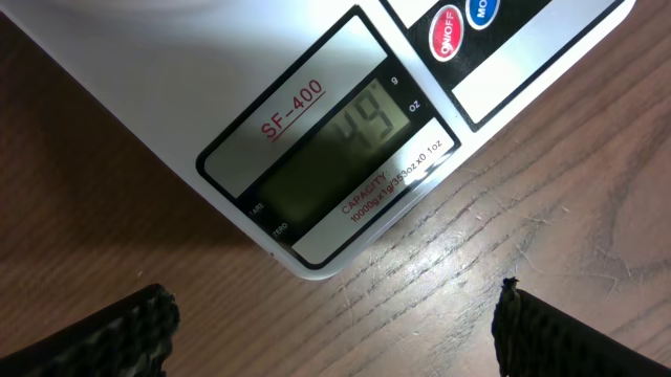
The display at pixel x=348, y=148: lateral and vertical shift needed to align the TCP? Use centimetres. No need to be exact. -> 0cm to the right, 4cm up
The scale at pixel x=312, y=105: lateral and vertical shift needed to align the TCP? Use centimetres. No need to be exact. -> 1cm to the left, 5cm up
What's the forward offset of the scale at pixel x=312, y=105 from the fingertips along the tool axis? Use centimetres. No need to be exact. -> 3cm
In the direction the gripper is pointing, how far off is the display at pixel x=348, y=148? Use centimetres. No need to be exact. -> 3cm
